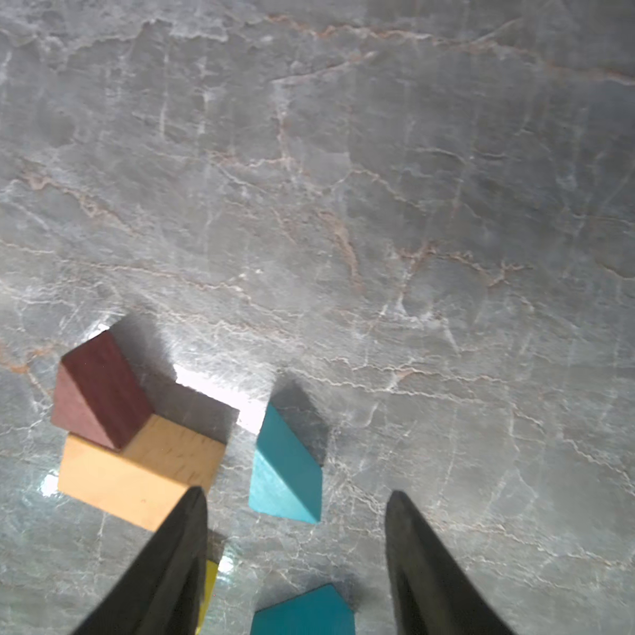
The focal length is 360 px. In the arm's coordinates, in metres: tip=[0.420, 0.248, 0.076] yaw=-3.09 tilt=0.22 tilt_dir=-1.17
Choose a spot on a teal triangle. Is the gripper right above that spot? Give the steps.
Teal triangle: at (286, 486)
Where the gripper would land: (304, 390)
Gap right in the picture ≈ -0.006 m
Gap up in the picture ≈ -0.023 m
Picture right, in the arm's axes = (cos(yaw), sin(yaw)) = (cos(-3.09), sin(-3.09)) = (-0.999, -0.052)
Picture up, in the arm's axes = (-sin(yaw), cos(yaw)) = (0.052, -0.999)
Move = gap right × picture right + gap up × picture up = -0.006 × (-0.999, -0.052) + (-0.023) × (0.052, -0.999) = (0.005, 0.023) m
Target = tip + move = (0.420, 0.248) + (0.005, 0.023) = (0.425, 0.271) m
Distance to move = √(0.005² + 0.023²) = 0.024 m
Lined up (within 0.02 m)? 0.024 ≥ 0.02, so no
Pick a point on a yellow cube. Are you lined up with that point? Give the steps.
Yellow cube: at (134, 483)
Where the gripper would land: (304, 390)
Gap right in the picture ≈ -0.069 m
Gap up in the picture ≈ -0.029 m
Picture right, in the arm's axes = (cos(yaw), sin(yaw)) = (cos(-3.09), sin(-3.09)) = (-0.999, -0.052)
Picture up, in the arm's axes = (-sin(yaw), cos(yaw)) = (0.052, -0.999)
Move = gap right × picture right + gap up × picture up = -0.069 × (-0.999, -0.052) + (-0.029) × (0.052, -0.999) = (0.067, 0.033) m
Target = tip + move = (0.420, 0.248) + (0.067, 0.033) = (0.487, 0.281) m
Distance to move = √(0.067² + 0.033²) = 0.075 m
Lined up (within 0.02 m)? 0.075 ≥ 0.02, so no
